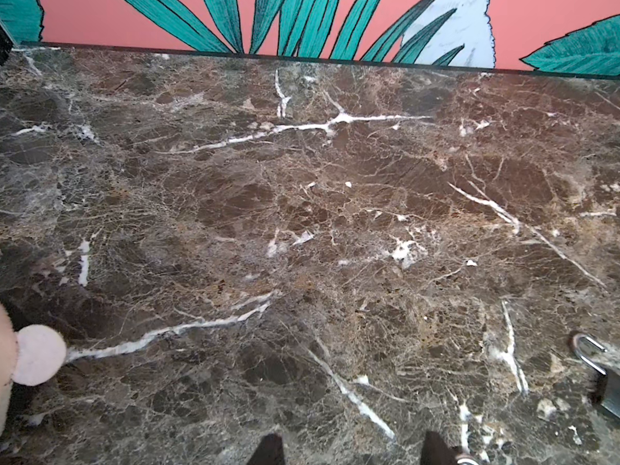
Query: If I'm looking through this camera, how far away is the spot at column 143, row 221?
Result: About 32.4 cm
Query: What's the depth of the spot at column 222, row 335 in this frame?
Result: About 27.6 cm
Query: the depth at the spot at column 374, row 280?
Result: About 29.9 cm
